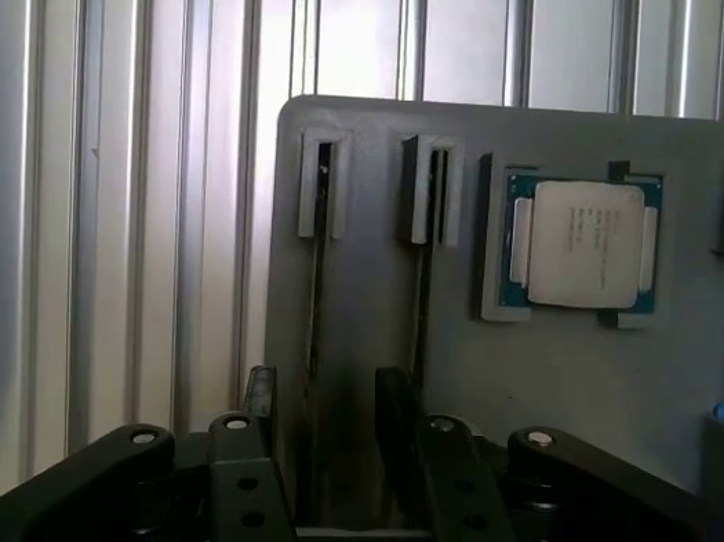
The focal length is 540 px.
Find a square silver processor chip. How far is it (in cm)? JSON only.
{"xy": [588, 224], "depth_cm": 18.0}
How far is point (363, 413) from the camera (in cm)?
19.6
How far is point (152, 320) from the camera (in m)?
0.205
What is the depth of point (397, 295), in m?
0.195
